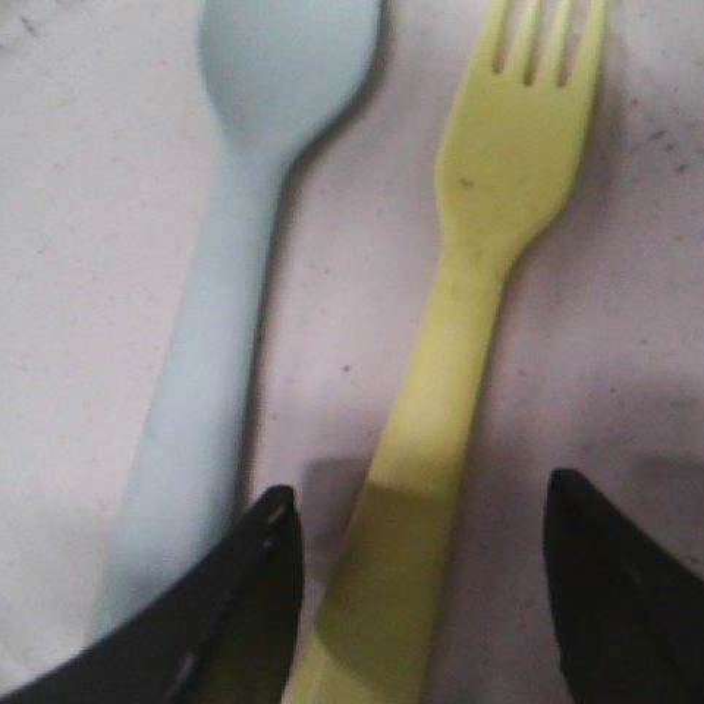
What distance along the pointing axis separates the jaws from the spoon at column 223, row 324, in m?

~0.02 m

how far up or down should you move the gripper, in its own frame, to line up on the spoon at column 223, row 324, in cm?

Up 3 cm

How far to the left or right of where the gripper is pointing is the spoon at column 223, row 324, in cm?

Left 4 cm

